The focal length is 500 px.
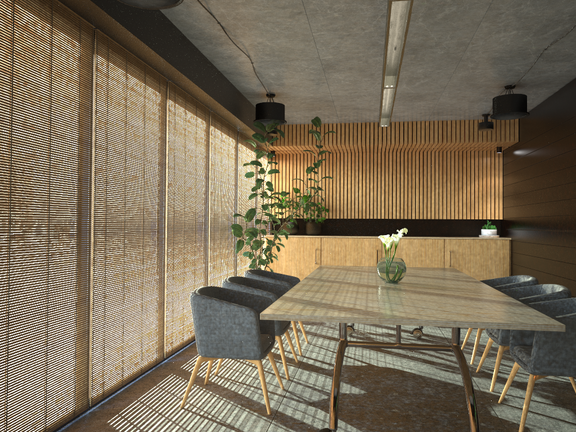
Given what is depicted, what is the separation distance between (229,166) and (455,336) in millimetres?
4985

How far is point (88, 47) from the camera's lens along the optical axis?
3.92 meters

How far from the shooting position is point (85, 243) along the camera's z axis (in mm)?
3894

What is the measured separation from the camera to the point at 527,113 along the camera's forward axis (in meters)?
6.93

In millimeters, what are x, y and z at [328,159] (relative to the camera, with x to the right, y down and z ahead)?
(881, -1238, 10926)

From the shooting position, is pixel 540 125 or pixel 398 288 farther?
pixel 540 125

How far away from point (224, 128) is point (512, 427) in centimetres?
547

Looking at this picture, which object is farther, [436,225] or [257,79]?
[436,225]

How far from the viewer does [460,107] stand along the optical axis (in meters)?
8.42

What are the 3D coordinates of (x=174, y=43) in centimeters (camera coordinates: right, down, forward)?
(-114, -173, 500)

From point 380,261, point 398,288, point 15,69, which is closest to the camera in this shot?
point 15,69

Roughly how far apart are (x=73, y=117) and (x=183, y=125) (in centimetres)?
222

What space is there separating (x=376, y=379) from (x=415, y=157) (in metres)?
6.72

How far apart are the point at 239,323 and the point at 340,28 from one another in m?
3.11

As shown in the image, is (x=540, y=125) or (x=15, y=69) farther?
(x=540, y=125)

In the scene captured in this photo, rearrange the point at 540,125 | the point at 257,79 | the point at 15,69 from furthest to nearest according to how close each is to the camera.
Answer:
the point at 540,125 > the point at 257,79 > the point at 15,69

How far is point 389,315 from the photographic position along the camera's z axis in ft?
10.4

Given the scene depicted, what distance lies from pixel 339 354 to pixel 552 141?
5.71 meters

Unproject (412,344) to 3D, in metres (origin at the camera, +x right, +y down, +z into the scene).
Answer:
(0.93, 0.96, 3.74)

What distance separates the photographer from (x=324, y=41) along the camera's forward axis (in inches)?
213

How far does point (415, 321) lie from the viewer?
303 cm

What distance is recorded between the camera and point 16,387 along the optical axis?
314cm

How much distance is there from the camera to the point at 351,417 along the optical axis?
3.90 meters
